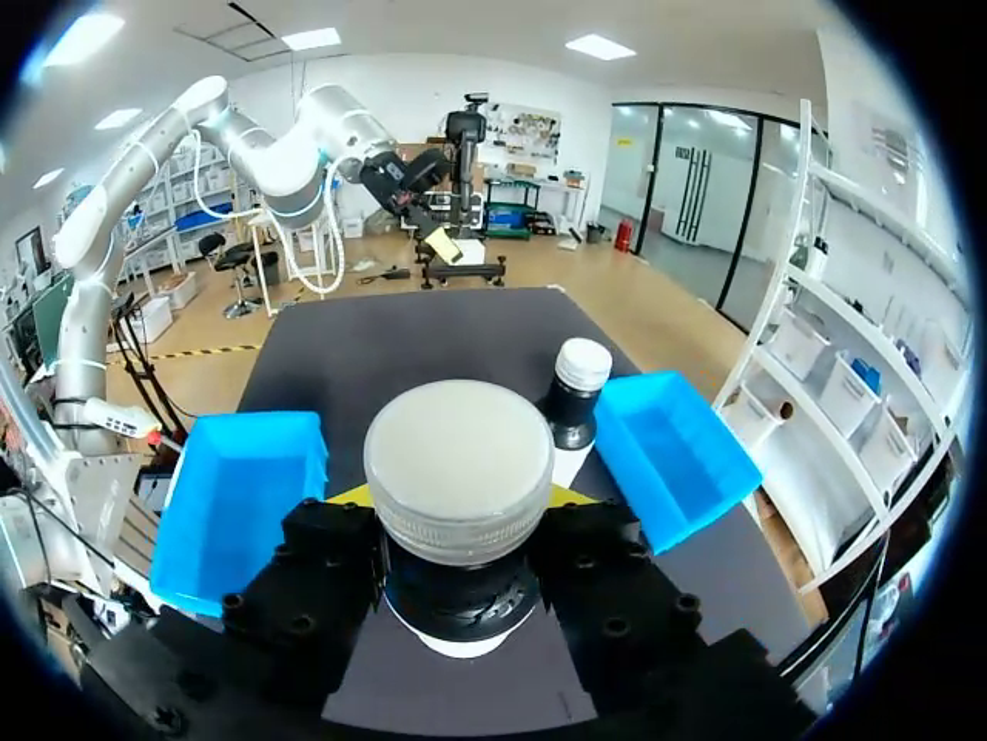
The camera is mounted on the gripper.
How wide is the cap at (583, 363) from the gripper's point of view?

0.038 metres

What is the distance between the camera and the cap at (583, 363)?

0.219 metres

